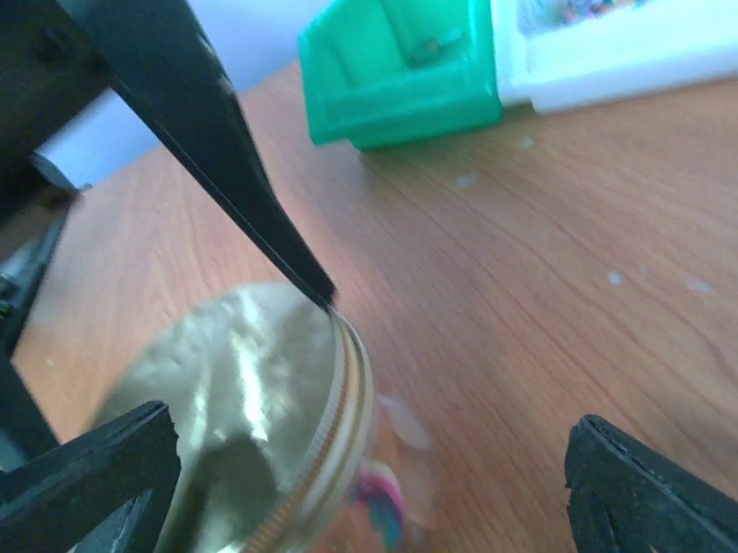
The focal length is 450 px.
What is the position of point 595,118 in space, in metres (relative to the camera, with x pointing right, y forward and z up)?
(0.115, 0.227, 0.080)

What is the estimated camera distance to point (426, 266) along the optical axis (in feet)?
0.68

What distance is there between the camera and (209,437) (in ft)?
0.34

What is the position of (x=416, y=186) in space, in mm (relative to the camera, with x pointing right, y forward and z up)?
(27, 256, 51)

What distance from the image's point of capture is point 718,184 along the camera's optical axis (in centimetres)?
16.8

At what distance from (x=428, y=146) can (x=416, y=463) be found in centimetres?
19.5

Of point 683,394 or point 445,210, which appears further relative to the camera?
point 445,210

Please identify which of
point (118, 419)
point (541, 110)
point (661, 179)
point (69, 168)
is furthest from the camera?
point (69, 168)

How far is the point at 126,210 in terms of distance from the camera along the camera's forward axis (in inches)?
17.86

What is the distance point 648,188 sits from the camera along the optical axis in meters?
0.18

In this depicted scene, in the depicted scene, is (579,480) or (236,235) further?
(236,235)

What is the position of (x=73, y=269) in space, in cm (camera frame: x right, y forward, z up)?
(-26.9, 40.6, 0.6)

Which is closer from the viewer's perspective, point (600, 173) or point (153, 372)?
point (153, 372)

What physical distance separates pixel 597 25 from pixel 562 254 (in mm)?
106

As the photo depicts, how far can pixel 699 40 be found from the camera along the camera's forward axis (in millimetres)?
180

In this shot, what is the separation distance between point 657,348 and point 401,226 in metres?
0.13

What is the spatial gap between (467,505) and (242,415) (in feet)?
0.24

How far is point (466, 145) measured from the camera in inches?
10.31

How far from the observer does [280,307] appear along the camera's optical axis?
123 mm

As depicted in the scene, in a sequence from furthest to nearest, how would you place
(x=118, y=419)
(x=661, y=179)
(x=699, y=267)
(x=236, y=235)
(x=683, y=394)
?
(x=236, y=235) > (x=661, y=179) > (x=699, y=267) > (x=683, y=394) > (x=118, y=419)

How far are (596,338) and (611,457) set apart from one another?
0.259ft

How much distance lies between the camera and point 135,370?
0.437 ft
